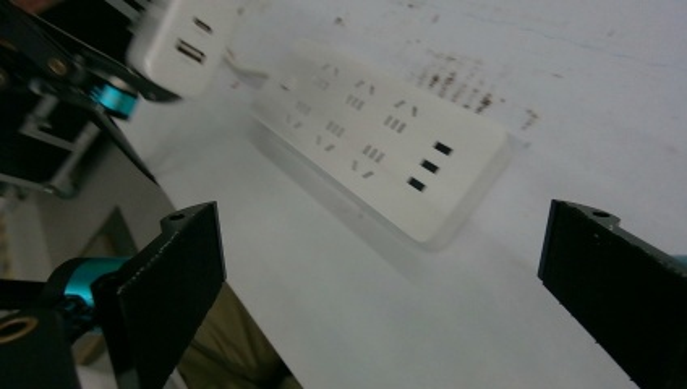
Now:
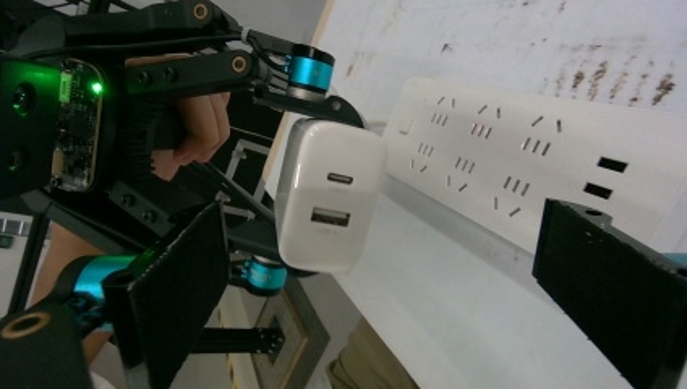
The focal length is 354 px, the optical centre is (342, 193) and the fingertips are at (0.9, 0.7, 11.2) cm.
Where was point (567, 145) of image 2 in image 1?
[417, 128]
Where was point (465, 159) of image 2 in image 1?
[337, 124]
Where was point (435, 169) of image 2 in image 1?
[308, 127]
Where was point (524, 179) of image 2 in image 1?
[381, 149]
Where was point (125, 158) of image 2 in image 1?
out of view
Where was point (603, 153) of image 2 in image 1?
[440, 139]
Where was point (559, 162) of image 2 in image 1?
[409, 140]
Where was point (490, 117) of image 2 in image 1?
[364, 92]
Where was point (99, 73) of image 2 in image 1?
out of view
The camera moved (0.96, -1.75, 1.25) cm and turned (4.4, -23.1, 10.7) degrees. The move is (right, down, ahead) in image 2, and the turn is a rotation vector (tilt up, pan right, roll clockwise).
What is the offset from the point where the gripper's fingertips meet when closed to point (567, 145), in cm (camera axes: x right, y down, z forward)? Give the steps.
In image 1: (417, 128)
Lens distortion: small
Without the rotation = (417, 128) rotated by (-4.4, 23.1, -10.7) degrees = (572, 117)
Parallax in y = 117 − 145 = -28 px
Pixels from centre = 117 − 193 = -76 px
Depth = (focal length × move down − pixels from centre × move ahead) / parallax = (354 × (-1.75) − (-76) × 1.25) / (-28) = (-619.5 − (-95)) / (-28) = -524.5 / (-28) = 18.7 cm
Right of the camera ≈ 12.0 cm
Down from the camera ≈ -2.6 cm
Offset = (right, down, depth) − fingertips = (12.0, -2.6, 18.7) − (0.9, 0.7, 11.2) = (11.1, -3.3, 7.5) cm
Would closing now pinch that exact spot? no
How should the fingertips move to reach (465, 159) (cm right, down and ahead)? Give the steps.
In image 1: (337, 124)
Lens distortion: small
Without the rotation = (337, 124) rotated by (-4.4, 23.1, -10.7) degrees = (474, 136)
Parallax in y = 136 − 159 = -23 px
Pixels from centre = 136 − 193 = -57 px
Depth = (focal length × move down − pixels from centre × move ahead) / parallax = (354 × (-1.75) − (-57) × 1.25) / (-23) = (-619.5 − (-71.25)) / (-23) = -548.25 / (-23) = 23.8 cm
Right of the camera = (x − centre x) × depth / focal length = (465 − 342) × 23.8 / 354 = 8.3 cm
Down from the camera = (y − centre y) × depth / focal length = (159 − 193) × 23.8 / 354 = -2.3 cm
Offset = (right, down, depth) − fingertips = (8.3, -2.3, 23.8) − (0.9, 0.7, 11.2) = (7.4, -3.0, 12.6) cm
Would closing now pinch that exact spot? no
